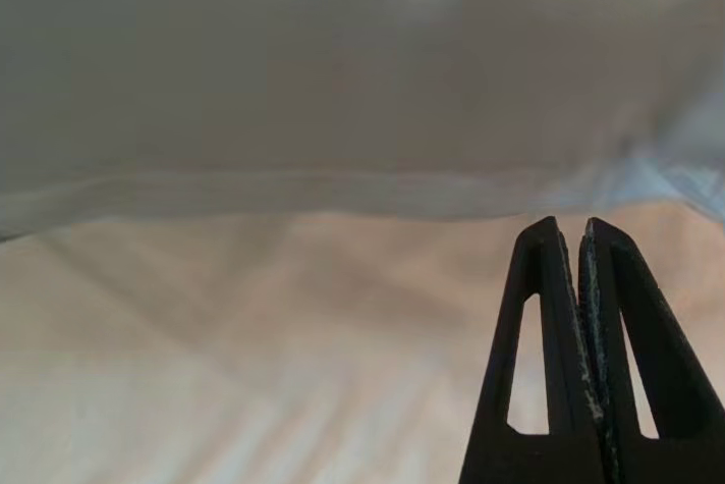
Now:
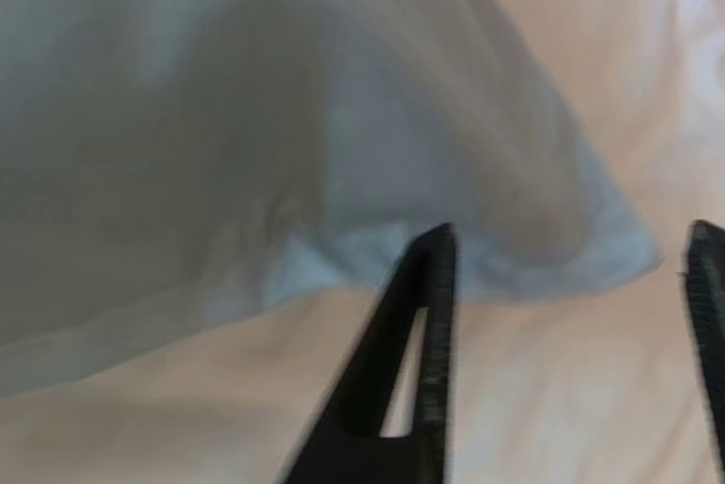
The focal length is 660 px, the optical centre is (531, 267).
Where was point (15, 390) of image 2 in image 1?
[302, 233]
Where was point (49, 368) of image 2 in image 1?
[329, 223]
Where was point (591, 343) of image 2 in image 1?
out of view
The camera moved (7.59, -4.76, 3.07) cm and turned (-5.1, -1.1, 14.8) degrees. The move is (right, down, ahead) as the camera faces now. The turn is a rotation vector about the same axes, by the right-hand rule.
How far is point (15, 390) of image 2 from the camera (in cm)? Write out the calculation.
Match in image 1: (302, 233)
Lens distortion: small
With the camera's turn undone = (302, 233) rotated by (5.1, 1.1, -14.8) degrees = (306, 233)
Parallax in x = 306 - 15 = 291 px
Pixels from centre = 306 - 531 = -225 px
Depth = (focal length × move right - pixels from centre × move ahead) / parallax = (660 × 7.59 - (-225) × 3.07) / 291 = (5009.4 - (-690.75)) / 291 = 5700.15 / 291 = 19.6 cm
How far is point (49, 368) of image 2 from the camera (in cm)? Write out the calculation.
Match in image 1: (329, 223)
Lens distortion: small
With the camera's turn undone = (329, 223) rotated by (5.1, 1.1, -14.8) degrees = (329, 216)
Parallax in x = 329 - 49 = 280 px
Pixels from centre = 329 - 531 = -202 px
Depth = (focal length × move right - pixels from centre × move ahead) / parallax = (660 × 7.59 - (-202) × 3.07) / 280 = (5009.4 - (-620.14)) / 280 = 5629.54 / 280 = 20.1 cm
